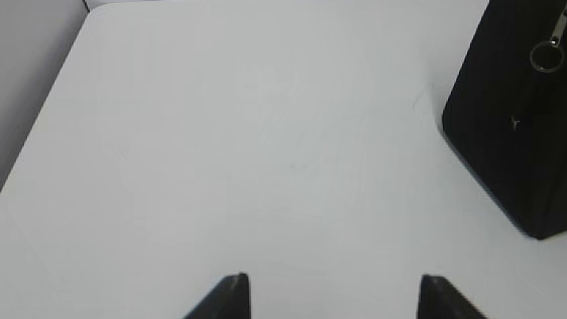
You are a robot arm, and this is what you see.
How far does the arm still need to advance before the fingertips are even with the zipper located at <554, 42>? 24.0 cm ahead.
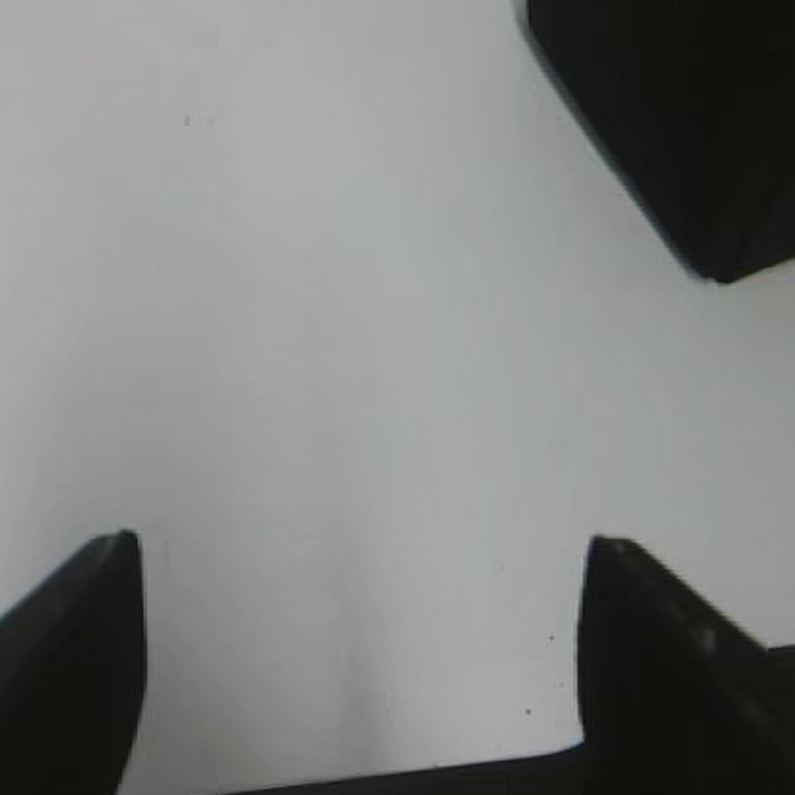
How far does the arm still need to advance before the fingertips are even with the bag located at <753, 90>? 24.0 cm ahead.
